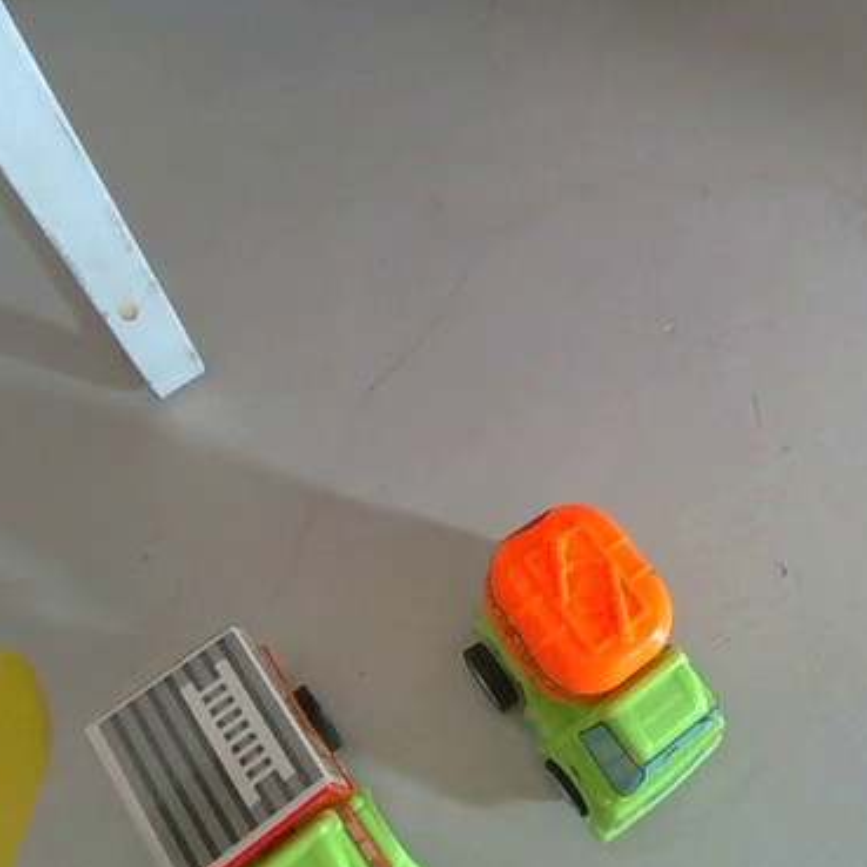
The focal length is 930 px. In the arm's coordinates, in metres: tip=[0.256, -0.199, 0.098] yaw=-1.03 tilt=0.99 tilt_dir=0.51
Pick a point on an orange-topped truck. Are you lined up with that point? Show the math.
Orange-topped truck: pixel (593, 661)
Going straight down, the gripper lands at: (478, 784)
Error right in the image ≈ 0.016 m
Error up in the image ≈ 0.014 m
Image right, in the arm's axes = (cos(yaw), sin(yaw)) = (cos(-1.03), sin(-1.03)) = (0.515, -0.857)
Image up, in the arm's axes = (-sin(yaw), cos(yaw)) = (0.857, 0.515)
Move = error right * image right + error up * image up = 0.016 * (0.515, -0.857) + 0.014 * (0.857, 0.515) = (0.020, -0.007) m
Target = tip + move = (0.256, -0.199) + (0.020, -0.007) = (0.276, -0.206) m
Length of the move = sqrt(0.020^2 + (-0.007)^2) = 0.021 m
Lined up (within 0.02 m)? 0.021 >= 0.02, so no
